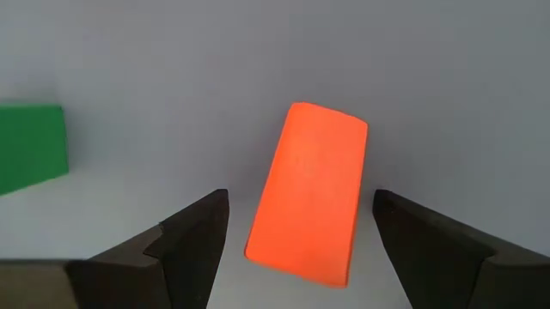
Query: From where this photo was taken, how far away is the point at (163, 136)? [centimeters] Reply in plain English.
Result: It's 11.0 cm away.
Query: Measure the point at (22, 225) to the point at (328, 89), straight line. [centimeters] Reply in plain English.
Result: 14.7 cm
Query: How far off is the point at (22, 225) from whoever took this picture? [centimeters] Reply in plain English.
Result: Around 12.5 cm.
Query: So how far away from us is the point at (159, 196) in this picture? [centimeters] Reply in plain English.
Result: The point at (159, 196) sits about 11.6 cm away.
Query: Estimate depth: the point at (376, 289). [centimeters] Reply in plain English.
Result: 11.5 cm or so.
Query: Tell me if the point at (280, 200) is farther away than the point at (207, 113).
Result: no
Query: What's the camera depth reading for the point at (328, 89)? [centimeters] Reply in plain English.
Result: Somewhere near 10.1 cm.
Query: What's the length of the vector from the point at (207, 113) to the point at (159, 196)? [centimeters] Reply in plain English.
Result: Estimated: 4.1 cm.
